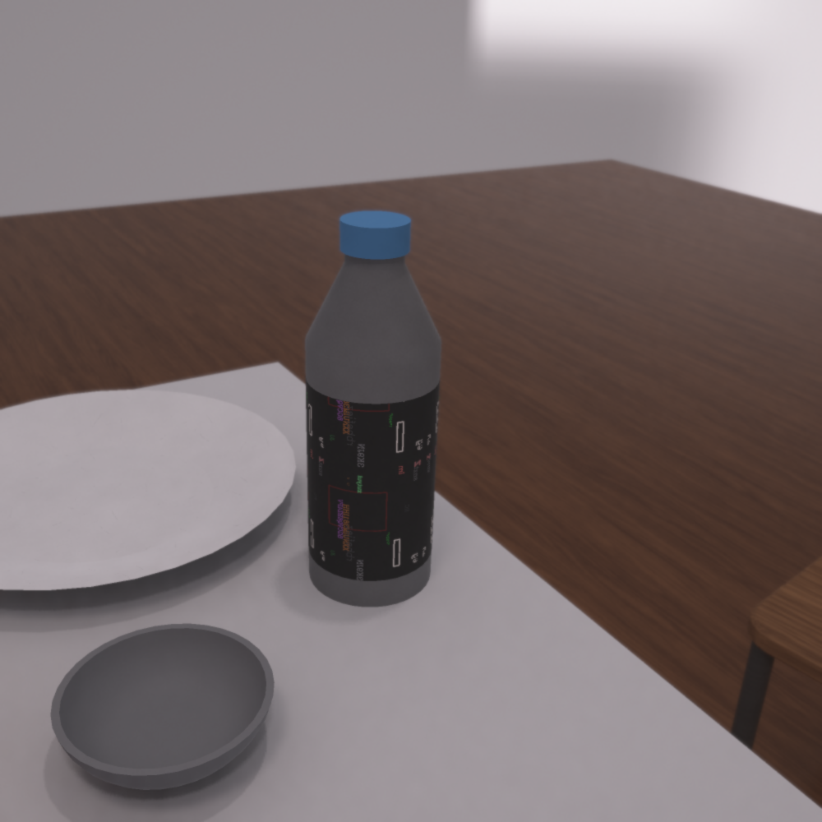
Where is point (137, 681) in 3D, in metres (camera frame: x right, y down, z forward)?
(-0.111, 0.110, 0.383)

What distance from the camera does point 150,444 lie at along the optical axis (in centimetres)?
57.6

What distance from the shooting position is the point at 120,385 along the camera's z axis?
269.2 cm

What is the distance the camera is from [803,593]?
43.62 inches

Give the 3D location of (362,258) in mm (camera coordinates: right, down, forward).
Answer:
(-20, -63, 392)

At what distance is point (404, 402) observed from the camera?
40.4 centimetres

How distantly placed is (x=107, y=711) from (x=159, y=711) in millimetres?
20

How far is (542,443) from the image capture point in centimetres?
244.9

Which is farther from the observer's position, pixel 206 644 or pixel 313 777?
pixel 206 644

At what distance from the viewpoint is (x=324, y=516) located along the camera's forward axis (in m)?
0.434

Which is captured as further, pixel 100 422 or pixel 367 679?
pixel 100 422

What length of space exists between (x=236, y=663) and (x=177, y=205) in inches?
179.30

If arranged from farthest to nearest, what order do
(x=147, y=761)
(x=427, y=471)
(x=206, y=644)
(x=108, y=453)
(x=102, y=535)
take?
(x=108, y=453) → (x=102, y=535) → (x=427, y=471) → (x=206, y=644) → (x=147, y=761)

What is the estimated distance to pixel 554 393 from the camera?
2.741m

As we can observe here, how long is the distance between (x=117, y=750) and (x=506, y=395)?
2396 millimetres

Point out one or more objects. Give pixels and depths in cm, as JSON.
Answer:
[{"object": "bottle", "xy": [371, 421], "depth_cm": 40.4}, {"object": "plate", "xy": [130, 484], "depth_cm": 53.4}]

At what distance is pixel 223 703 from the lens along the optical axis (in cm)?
37.8

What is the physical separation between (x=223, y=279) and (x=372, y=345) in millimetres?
3332
